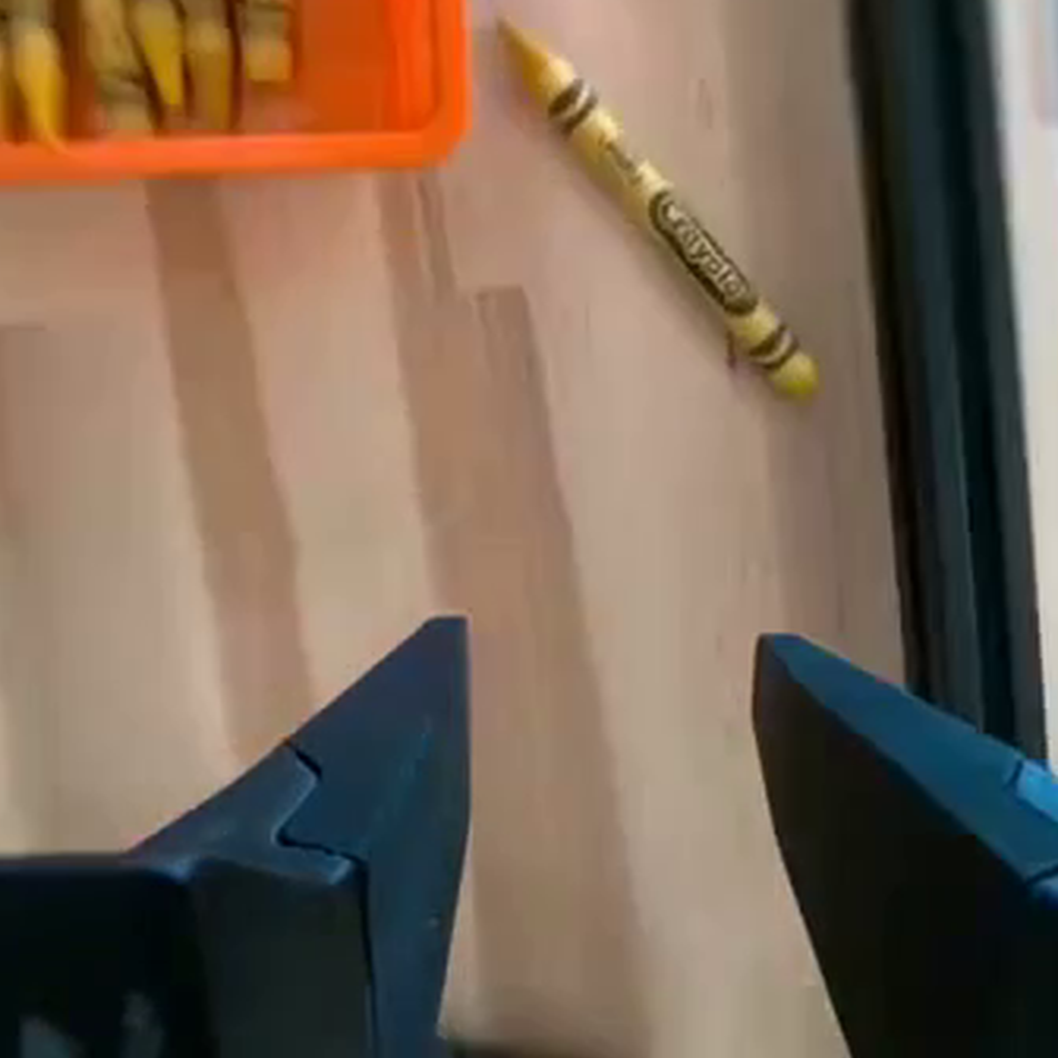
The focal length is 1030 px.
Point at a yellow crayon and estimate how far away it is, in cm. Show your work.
Location: (562, 89)
Edge pixels: (503, 22), (809, 394)
Size in the image = sqrt((809 - 503)**2 + (394 - 22)**2) = 482 px
True size ~ 9.5 cm
Depth = focal length * true size / size in the image = 1030 * 9.5 / 482 = 20.3 cm
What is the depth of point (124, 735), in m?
0.204
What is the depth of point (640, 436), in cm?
20.9
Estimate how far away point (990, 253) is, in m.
0.200
